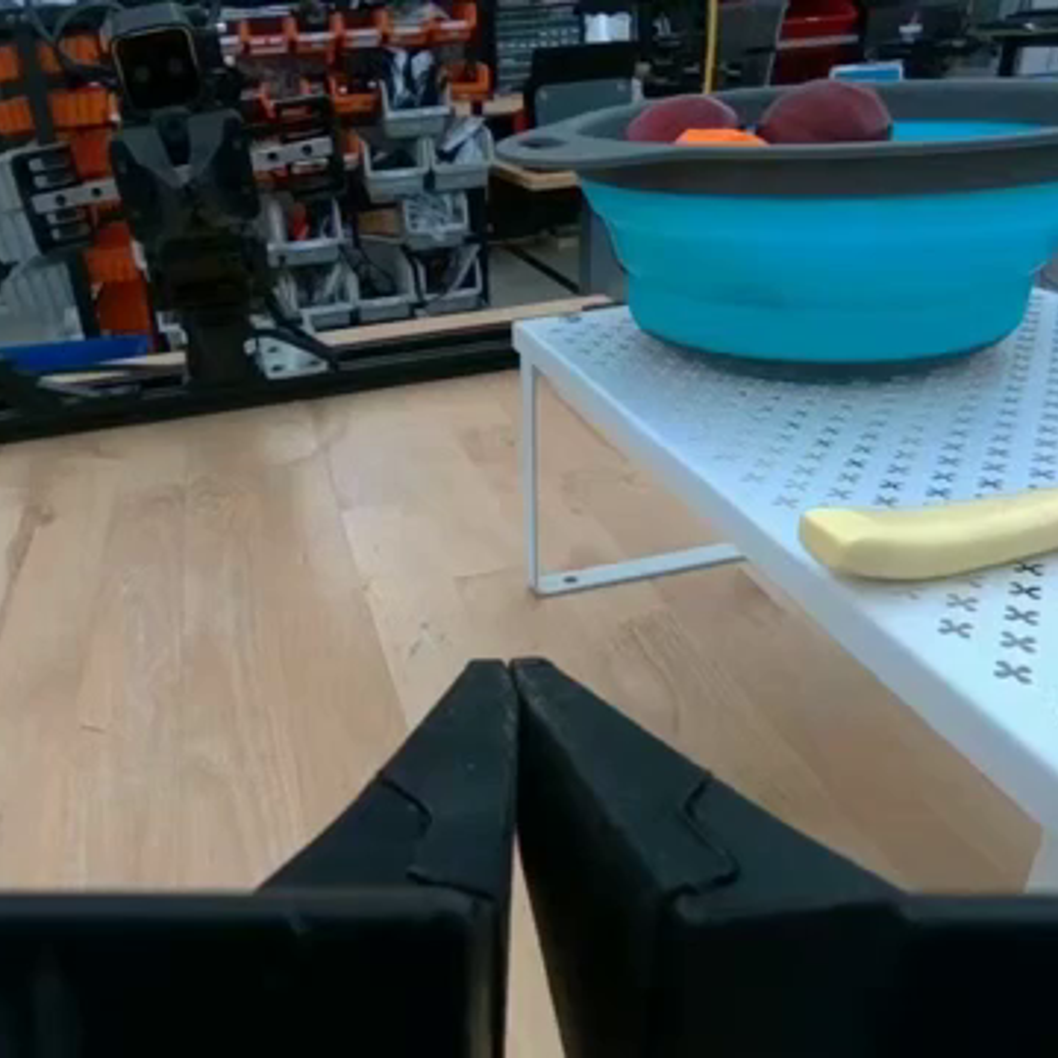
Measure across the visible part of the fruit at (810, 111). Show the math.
True size ≈ 4.1 cm
Edge pixels: (765, 111), (886, 111)
Size in pixels = 886 - 765 = 121 px
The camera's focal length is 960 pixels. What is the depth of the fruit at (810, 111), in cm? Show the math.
Distance = focal length · true size / size in pixels = 960 · 4.1 / 121 = 32.5 cm
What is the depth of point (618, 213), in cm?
32.9
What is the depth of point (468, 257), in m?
2.423
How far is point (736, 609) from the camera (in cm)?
45.7
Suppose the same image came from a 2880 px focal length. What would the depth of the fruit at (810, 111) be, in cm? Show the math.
Distance = focal length · true size / size in pixels = 2880 · 4.1 / 121 = 97.6 cm
